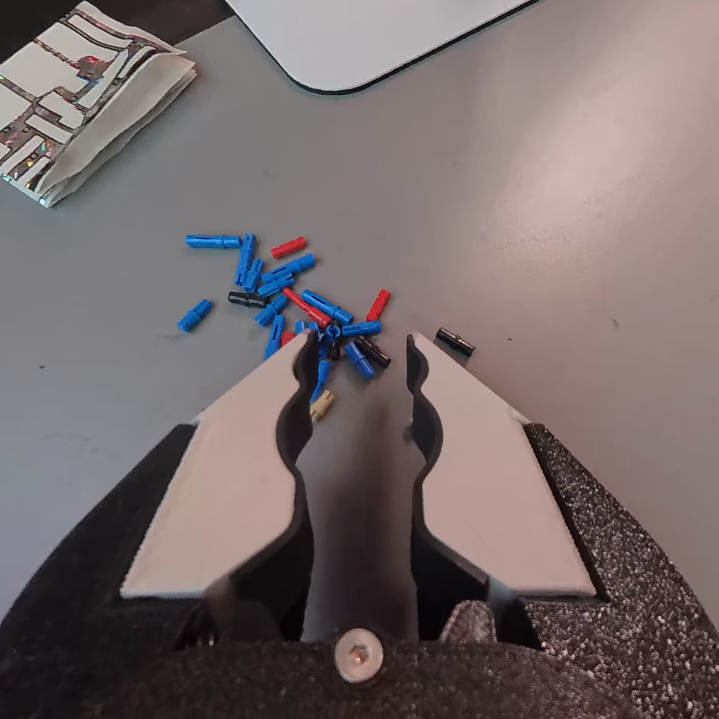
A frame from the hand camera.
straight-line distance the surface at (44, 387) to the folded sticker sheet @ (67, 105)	14 cm
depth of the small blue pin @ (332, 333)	17 cm
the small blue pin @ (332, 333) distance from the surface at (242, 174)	10 cm
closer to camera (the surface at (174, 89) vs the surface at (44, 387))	the surface at (44, 387)
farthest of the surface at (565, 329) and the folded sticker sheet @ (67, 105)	the folded sticker sheet @ (67, 105)
